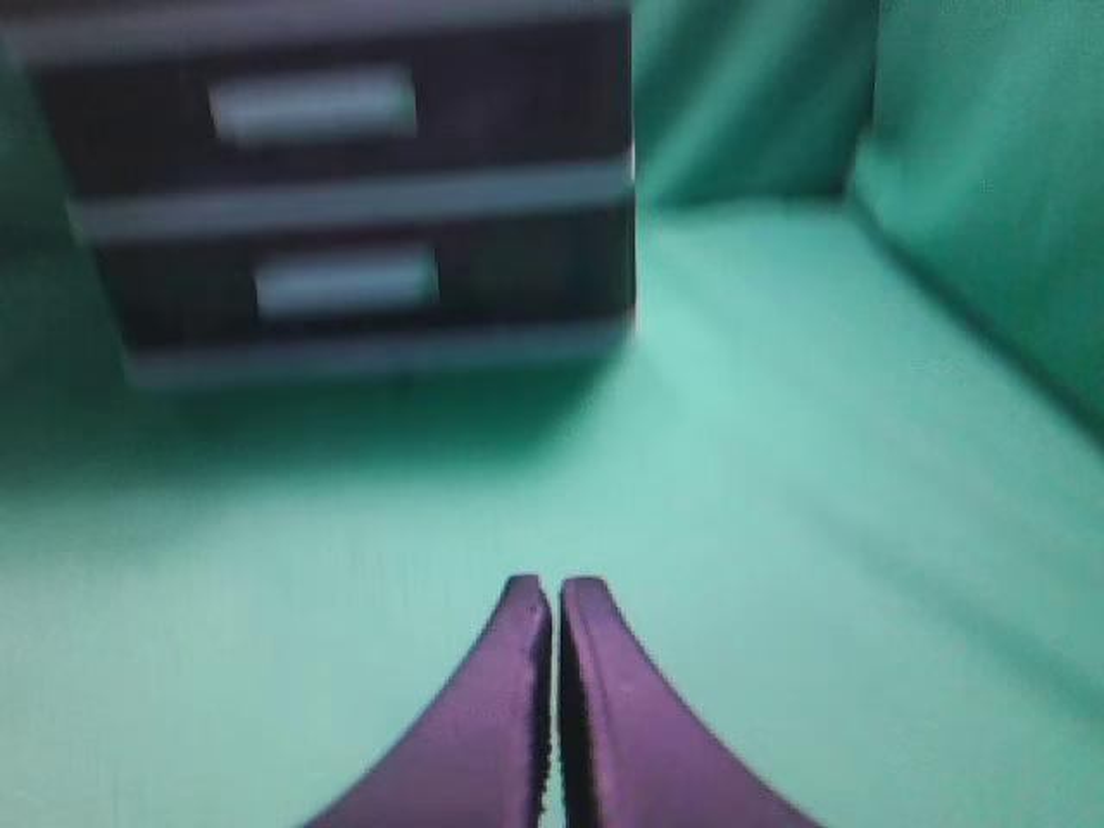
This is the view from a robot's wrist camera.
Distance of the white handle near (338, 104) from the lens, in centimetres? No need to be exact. 45 cm
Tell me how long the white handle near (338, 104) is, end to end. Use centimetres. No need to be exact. 11 cm
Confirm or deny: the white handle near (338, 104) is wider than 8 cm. Nope
